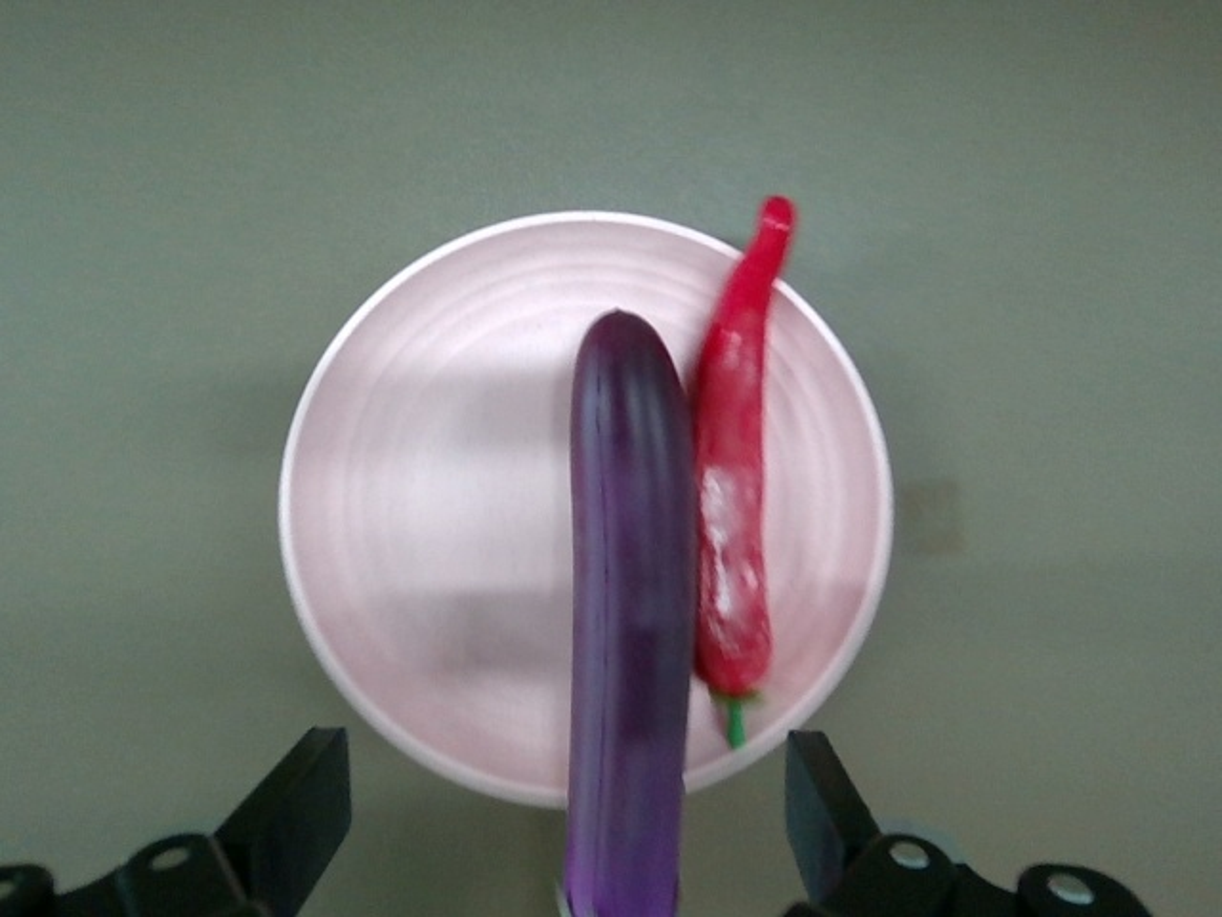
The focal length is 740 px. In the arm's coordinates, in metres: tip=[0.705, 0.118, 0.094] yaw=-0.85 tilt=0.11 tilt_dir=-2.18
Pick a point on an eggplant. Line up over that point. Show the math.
Eggplant: at (629, 765)
Spot straight below the gripper: (575, 662)
Gap right in the image ≈ 0.014 m
Gap up in the image ≈ -0.025 m
Image right, in the arm's axes = (cos(yaw), sin(yaw)) = (cos(-0.85), sin(-0.85)) = (0.660, -0.751)
Image up, in the arm's axes = (-sin(yaw), cos(yaw)) = (0.751, 0.660)
Move = gap right × image right + gap up × image up = 0.014 × (0.660, -0.751) + (-0.025) × (0.751, 0.660) = (-0.010, -0.027) m
Goal = tip + move = (0.705, 0.118) + (-0.010, -0.027) = (0.695, 0.091) m
Distance to move = √((-0.010)² + (-0.027)²) = 0.029 m
Lined up already (within 0.02 m)? 0.029 ≥ 0.02, so no
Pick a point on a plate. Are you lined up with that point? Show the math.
Plate: at (442, 495)
Spot straight below the gripper: (575, 662)
Gap right in the image ≈ -0.048 m
Gap up in the image ≈ 0.034 m
Image right, in the arm's axes = (cos(yaw), sin(yaw)) = (cos(-0.85), sin(-0.85)) = (0.660, -0.751)
Image up, in the arm's axes = (-sin(yaw), cos(yaw)) = (0.751, 0.660)
Move = gap right × image right + gap up × image up = -0.048 × (0.660, -0.751) + 0.034 × (0.751, 0.660) = (-0.006, 0.058) m
Goal = tip + move = (0.705, 0.118) + (-0.006, 0.058) = (0.699, 0.176) m
Distance to move = √((-0.006)² + 0.058²) = 0.058 m
Lined up (within 0.02 m)? 0.058 ≥ 0.02, so no
